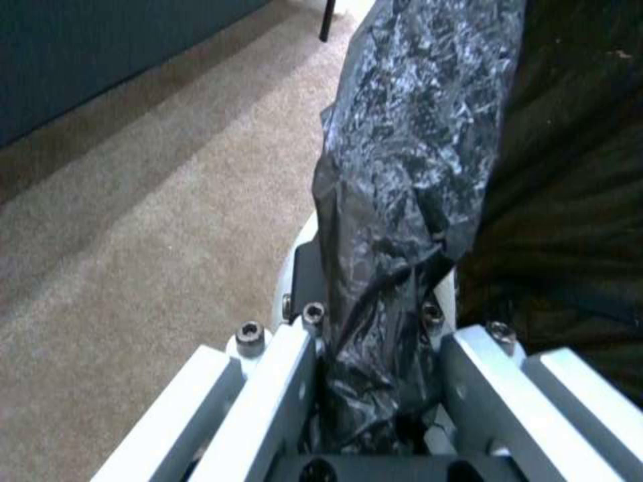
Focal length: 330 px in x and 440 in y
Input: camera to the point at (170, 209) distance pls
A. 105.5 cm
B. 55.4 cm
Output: B
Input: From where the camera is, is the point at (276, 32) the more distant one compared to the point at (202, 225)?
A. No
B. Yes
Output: B
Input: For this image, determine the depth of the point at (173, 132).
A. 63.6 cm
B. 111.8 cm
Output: A
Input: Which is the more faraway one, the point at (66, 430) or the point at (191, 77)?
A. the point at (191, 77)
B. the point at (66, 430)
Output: A
